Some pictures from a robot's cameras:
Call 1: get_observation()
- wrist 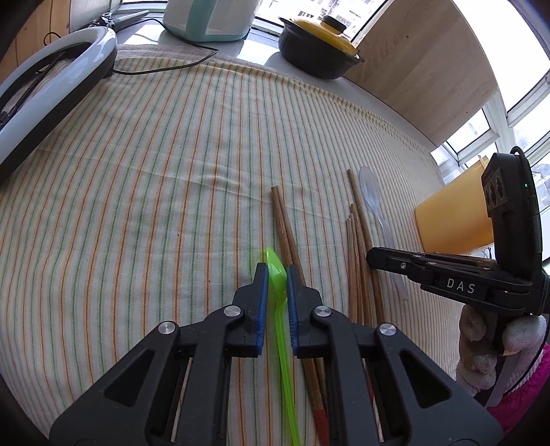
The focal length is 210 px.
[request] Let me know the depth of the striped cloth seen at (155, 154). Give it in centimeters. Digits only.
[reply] 13.4
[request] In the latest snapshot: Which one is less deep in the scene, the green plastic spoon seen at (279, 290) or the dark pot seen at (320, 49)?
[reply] green plastic spoon
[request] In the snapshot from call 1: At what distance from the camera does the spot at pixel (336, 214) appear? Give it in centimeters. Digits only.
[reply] 18.7
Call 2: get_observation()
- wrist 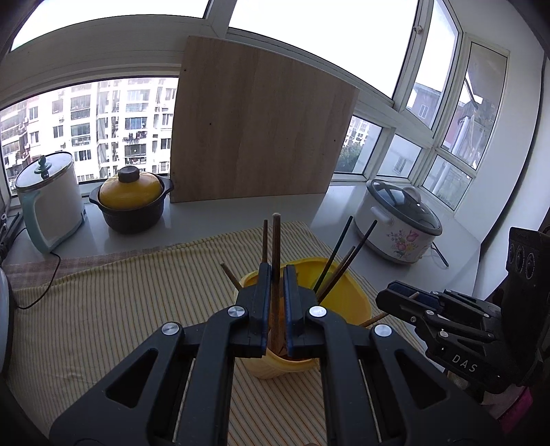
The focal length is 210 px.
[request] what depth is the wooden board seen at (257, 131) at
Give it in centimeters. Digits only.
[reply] 51.5
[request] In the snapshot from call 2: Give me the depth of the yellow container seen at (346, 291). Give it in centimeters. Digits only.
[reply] 24.7
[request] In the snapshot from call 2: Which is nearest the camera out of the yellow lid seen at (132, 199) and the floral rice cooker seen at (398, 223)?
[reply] yellow lid
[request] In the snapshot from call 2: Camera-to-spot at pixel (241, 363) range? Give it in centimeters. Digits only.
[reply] 24.6
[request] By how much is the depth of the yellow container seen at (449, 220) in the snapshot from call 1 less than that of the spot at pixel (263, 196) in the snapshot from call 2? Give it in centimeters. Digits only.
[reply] 44.7
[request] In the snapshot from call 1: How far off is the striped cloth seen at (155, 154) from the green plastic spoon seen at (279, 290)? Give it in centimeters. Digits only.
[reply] 13.0
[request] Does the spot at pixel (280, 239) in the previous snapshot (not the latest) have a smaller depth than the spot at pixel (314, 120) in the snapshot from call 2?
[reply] Yes
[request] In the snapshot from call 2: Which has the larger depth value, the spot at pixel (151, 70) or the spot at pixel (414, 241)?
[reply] spot at pixel (414, 241)
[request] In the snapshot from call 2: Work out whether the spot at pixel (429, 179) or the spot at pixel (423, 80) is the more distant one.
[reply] spot at pixel (429, 179)
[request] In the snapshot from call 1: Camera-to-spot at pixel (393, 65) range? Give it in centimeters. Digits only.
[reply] 37.3
